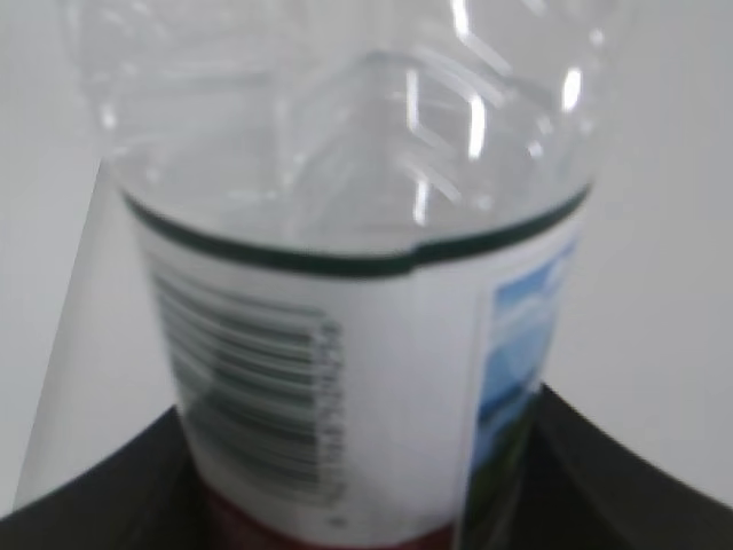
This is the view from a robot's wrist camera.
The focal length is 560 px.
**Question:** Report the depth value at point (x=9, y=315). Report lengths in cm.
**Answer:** 27.3 cm

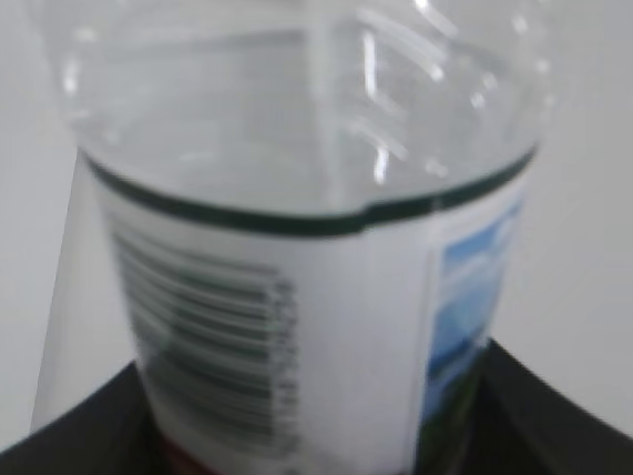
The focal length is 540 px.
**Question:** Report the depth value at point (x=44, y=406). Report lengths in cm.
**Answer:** 39.5 cm

